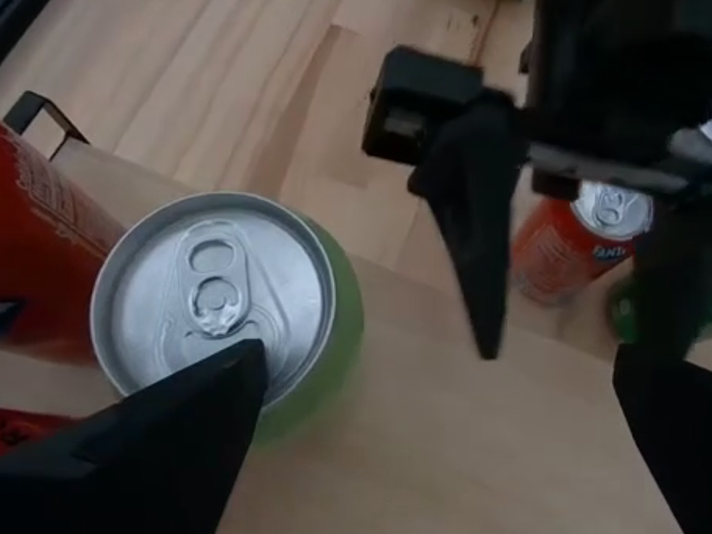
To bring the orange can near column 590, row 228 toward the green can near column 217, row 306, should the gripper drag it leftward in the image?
yes
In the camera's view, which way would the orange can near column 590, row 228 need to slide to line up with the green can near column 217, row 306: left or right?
left
